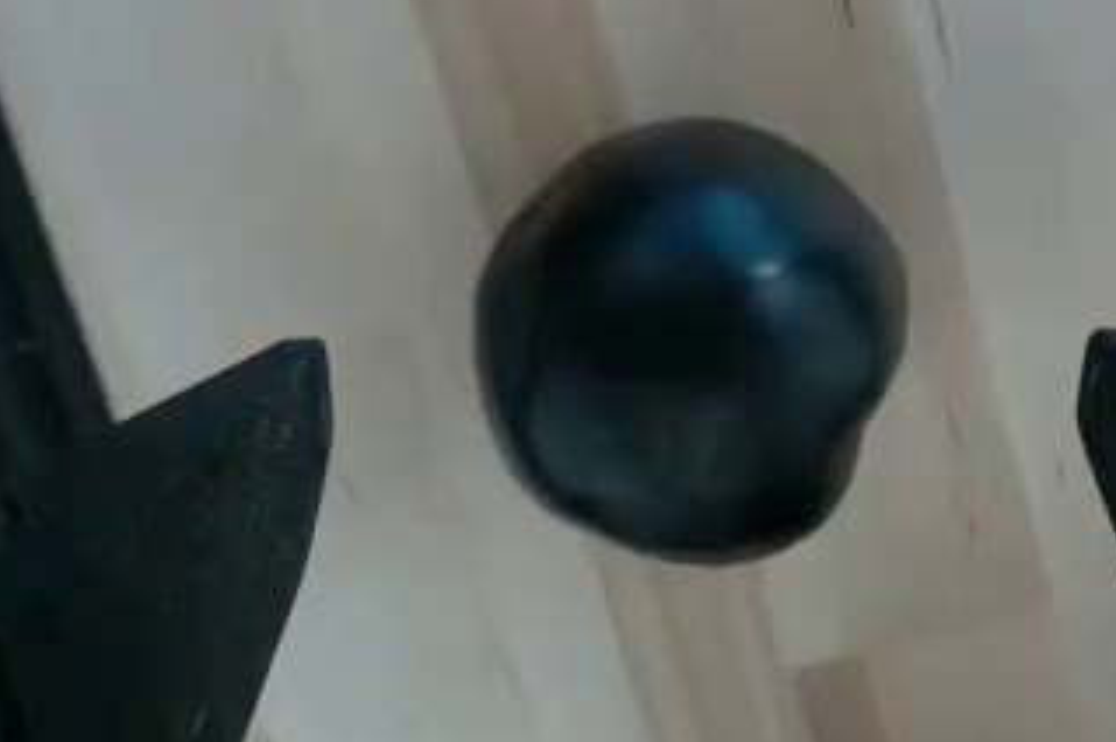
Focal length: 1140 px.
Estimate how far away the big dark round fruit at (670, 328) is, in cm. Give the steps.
Actual size ≈ 5.1 cm
Edge pixels: (494, 255), (869, 411)
Size in the image = √((869 - 494)² + (411 - 255)²) = 406 px
Distance = focal length × actual size / size in the image = 1140 × 5.1 / 406 = 14.3 cm
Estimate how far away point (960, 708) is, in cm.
18.5
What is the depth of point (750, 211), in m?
0.138
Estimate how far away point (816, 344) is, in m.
0.135
